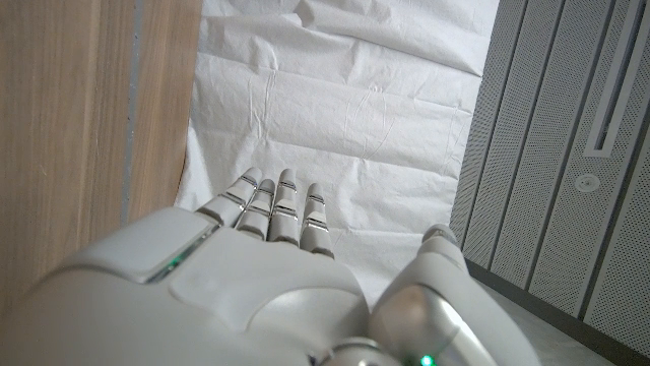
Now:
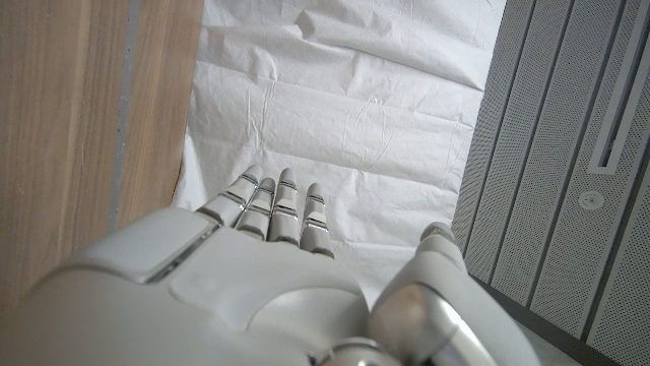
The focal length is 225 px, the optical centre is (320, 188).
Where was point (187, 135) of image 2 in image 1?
[190, 127]
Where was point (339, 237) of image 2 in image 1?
[343, 225]
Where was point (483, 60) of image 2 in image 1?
[481, 45]
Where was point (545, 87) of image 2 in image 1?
[542, 74]
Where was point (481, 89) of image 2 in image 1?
[480, 76]
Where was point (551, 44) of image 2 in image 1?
[547, 30]
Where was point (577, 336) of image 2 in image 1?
[574, 314]
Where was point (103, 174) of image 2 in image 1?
[115, 161]
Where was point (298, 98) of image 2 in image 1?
[299, 87]
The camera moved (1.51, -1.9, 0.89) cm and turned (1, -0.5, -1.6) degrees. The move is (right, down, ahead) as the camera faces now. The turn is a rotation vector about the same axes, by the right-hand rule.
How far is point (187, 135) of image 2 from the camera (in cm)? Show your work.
In image 1: (190, 127)
Lens distortion: small
Corrected for the turn = (190, 127) rotated by (-1, 0.5, 1.6) degrees = (195, 128)
Disparity in x = 195 - 187 = 8 px, too small to triangulate
Depth ≈ 57.5 cm
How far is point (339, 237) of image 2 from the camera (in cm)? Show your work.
In image 1: (343, 225)
Lens distortion: small
Corrected for the turn = (343, 225) rotated by (-1, 0.5, 1.6) degrees = (344, 230)
Disparity in y = 230 - 237 = -7 px, too small to triangulate
Depth ≈ 68.3 cm
